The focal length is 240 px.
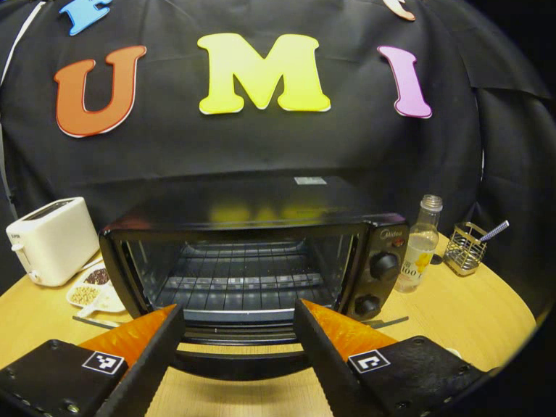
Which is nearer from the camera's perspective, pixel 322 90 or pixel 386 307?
pixel 386 307

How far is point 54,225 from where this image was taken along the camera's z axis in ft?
0.89

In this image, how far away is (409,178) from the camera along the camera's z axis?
61.3 centimetres

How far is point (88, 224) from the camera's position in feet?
1.28

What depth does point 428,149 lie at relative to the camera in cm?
59.6

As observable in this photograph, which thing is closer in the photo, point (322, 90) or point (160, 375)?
point (160, 375)

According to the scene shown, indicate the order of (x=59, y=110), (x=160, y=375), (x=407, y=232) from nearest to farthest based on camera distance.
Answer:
(x=160, y=375) < (x=407, y=232) < (x=59, y=110)

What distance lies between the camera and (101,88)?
0.39 m

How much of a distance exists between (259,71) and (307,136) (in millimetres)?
225

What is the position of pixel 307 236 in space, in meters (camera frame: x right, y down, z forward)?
(0.026, 0.028, 0.201)

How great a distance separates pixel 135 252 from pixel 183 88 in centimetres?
45.4

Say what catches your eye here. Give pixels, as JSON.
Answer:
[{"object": "wooden table", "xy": [475, 314]}]

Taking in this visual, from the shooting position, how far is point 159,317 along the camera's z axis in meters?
0.11

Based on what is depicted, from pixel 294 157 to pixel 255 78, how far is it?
245mm

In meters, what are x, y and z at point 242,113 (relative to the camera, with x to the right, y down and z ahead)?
(-0.076, -0.250, 0.492)

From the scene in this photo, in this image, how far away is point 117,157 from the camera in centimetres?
44.3

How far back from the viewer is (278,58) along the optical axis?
48.3 cm

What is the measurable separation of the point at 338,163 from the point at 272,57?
355 mm
